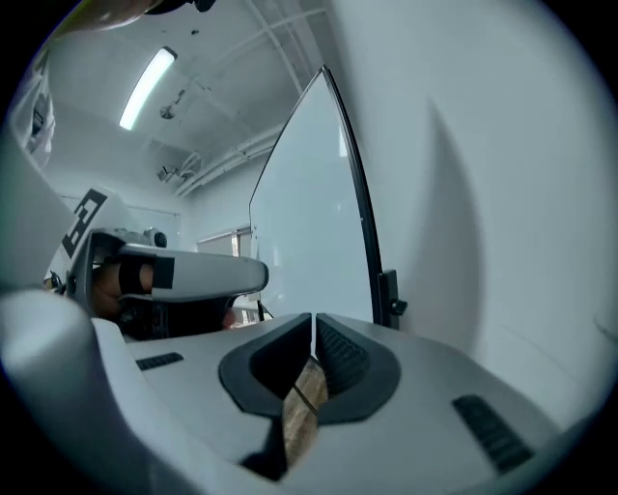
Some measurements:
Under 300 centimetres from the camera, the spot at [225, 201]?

Yes.

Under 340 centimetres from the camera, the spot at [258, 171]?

Yes.

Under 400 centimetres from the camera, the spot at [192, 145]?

Yes.

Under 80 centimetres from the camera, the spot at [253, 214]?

No.

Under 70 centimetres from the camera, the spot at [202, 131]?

No.

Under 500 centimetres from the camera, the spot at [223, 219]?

Yes.

